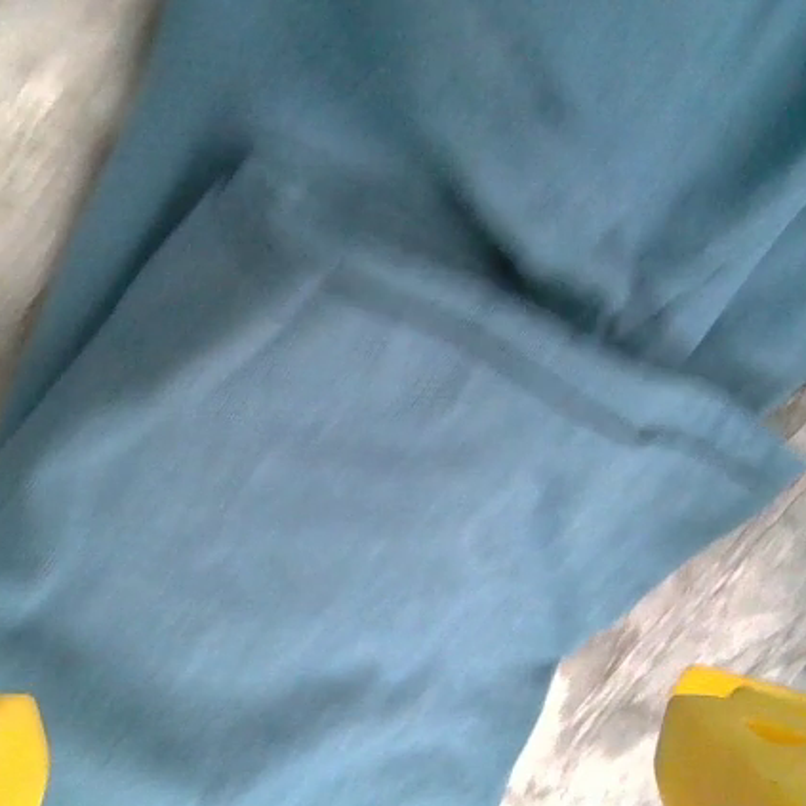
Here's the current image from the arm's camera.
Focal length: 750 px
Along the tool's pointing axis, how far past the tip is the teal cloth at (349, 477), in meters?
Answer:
Roughly 0.063 m.
